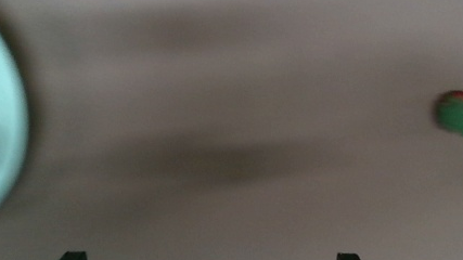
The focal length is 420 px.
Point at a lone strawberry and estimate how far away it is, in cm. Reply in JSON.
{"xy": [459, 113], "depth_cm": 30.3}
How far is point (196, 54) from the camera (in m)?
0.278
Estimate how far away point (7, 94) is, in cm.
25.4
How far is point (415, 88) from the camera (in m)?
0.311
